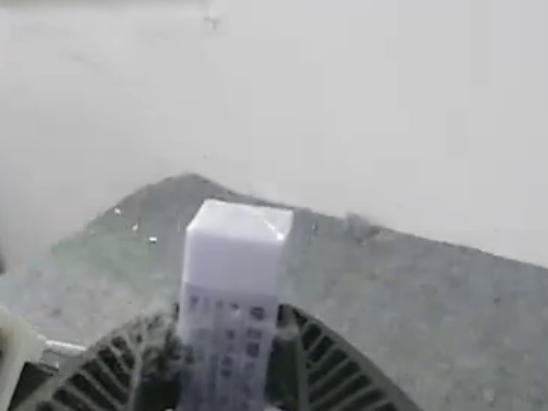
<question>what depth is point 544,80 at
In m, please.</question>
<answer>I'd say 0.432 m.</answer>
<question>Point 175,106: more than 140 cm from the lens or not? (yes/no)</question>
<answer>No</answer>
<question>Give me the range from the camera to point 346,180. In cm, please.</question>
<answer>About 58.0 cm.</answer>
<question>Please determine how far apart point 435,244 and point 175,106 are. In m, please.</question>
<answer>The distance is about 0.297 m.</answer>
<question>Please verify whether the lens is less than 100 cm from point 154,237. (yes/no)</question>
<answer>Yes</answer>
